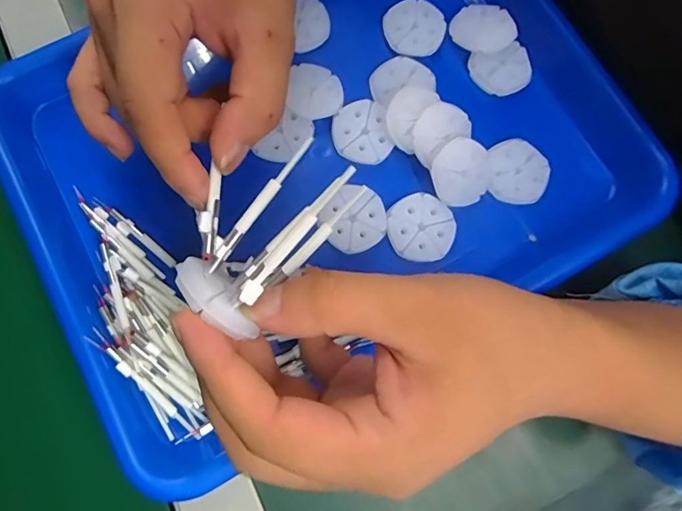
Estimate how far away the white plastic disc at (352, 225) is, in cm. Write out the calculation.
Endpoints: (353, 183), (353, 255)
True size ≈ 4.1 cm
Apparent size = 255 − 183 = 72 px
Focal length ≈ 480 px
Depth = focal length × true size ÷ apparent size = 480 × 4.1 ÷ 72 = 27.3 cm
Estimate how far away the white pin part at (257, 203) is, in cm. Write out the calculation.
Endpoints: (310, 136), (211, 268)
True size ≈ 6.5 cm
Apparent size = √((310 − 211)² + (268 − 136)²) = 165 px
Depth = focal length × true size ÷ apparent size = 480 × 6.5 ÷ 165 = 18.9 cm
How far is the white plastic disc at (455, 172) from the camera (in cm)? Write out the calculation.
Endpoints: (459, 137), (459, 207)
True size ≈ 4.0 cm
Apparent size = 207 − 137 = 70 px
Depth = focal length × true size ÷ apparent size = 480 × 4.0 ÷ 70 = 27.4 cm
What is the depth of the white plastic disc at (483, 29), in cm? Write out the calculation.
Endpoints: (449, 29), (517, 29)
True size ≈ 4.3 cm
Apparent size = 517 − 449 = 68 px
Depth = focal length × true size ÷ apparent size = 480 × 4.3 ÷ 68 = 30.4 cm
